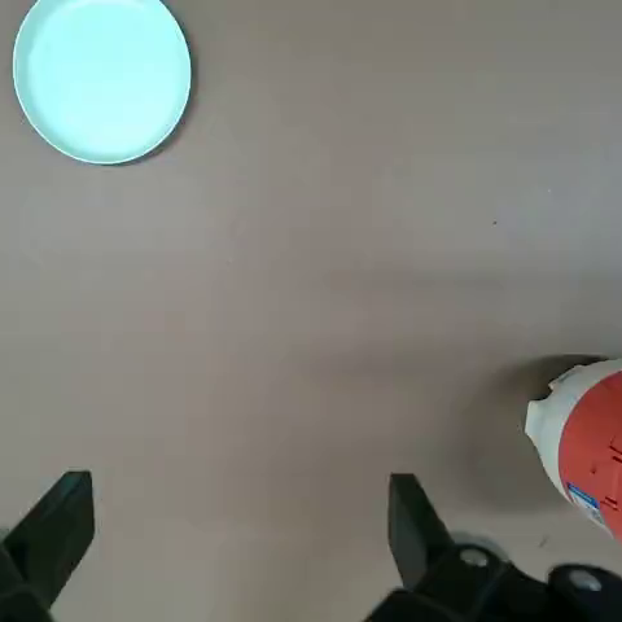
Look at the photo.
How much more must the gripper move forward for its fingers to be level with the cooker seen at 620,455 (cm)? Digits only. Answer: 26.9
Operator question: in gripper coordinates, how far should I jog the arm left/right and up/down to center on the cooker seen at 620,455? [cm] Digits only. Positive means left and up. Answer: -30.6, -10.2
